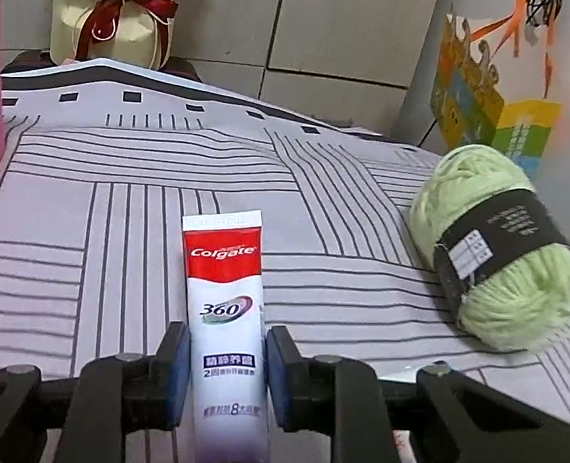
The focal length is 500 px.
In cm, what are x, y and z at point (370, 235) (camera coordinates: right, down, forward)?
(5.3, 0.2, 30.7)

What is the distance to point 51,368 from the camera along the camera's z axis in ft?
0.590

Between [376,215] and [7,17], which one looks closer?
[376,215]

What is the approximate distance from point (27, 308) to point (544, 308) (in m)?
0.240

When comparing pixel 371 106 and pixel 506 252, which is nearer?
pixel 506 252

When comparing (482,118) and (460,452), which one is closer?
(460,452)

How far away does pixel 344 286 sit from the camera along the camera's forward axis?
0.870ft

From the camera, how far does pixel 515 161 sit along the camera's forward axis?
0.694 meters

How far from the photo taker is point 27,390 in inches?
3.18

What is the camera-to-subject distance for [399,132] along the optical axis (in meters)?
1.163

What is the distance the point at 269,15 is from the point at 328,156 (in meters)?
0.633

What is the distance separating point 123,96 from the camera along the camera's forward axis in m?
0.390

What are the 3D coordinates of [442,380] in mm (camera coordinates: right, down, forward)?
(32, 30, 95)

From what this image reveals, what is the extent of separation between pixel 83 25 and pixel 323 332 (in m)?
0.599

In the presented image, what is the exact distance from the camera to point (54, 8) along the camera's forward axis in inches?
26.12

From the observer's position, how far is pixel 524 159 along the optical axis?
69.2 centimetres

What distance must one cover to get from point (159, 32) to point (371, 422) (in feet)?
2.358
